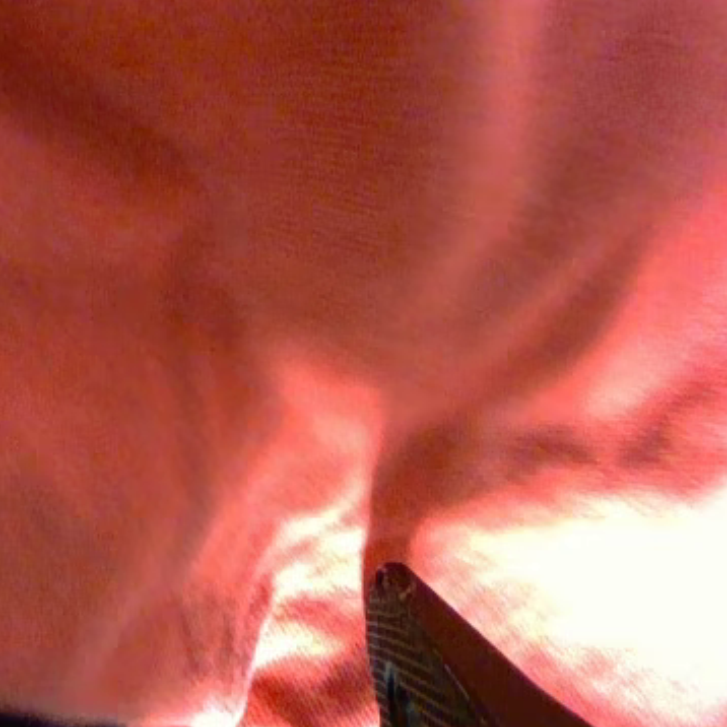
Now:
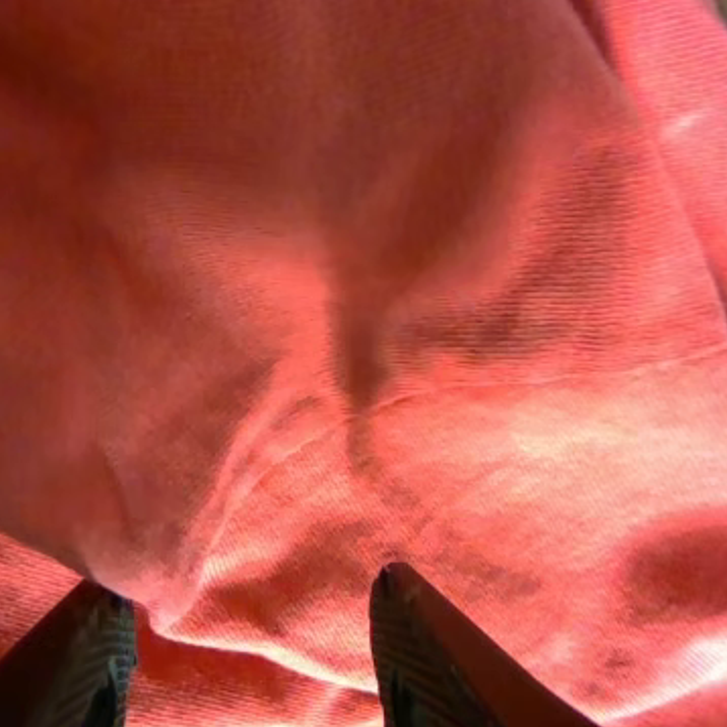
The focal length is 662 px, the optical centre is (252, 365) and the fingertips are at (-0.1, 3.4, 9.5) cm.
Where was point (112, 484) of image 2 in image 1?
[181, 618]
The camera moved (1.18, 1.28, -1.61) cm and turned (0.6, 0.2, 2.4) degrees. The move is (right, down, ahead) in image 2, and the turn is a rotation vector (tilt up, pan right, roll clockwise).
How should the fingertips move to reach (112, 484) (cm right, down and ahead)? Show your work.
In image 1: (181, 618)
Lens distortion: small
Corrected for the turn = (181, 618) rotated by (-0.6, -0.2, -2.4) degrees = (189, 629)
Parallax in y = 629 - 484 = 145 px
Pixels from centre = 629 - 365 = 264 px
Depth = (focal length * move down - pixels from centre * move ahead) / parallax = (662 * 1.28 - 264 * (-1.61)) / 145 = (847.36 - (-425.04)) / 145 = 1272.4 / 145 = 8.8 cm
Right of the camera = (x - centre x) * depth / focal length = (112 - 252) * 8.8 / 662 = -1.9 cm
Down from the camera = (y - centre y) * depth / focal length = (484 - 365) * 8.8 / 662 = 1.6 cm
From the fingertips = (right, down, depth) - fingertips = (-1.9, 1.6, 8.8) - (-0.1, 3.4, 9.5) = (-1.8, -1.8, -0.7) cm
Would the fingertips close on that exact spot? no
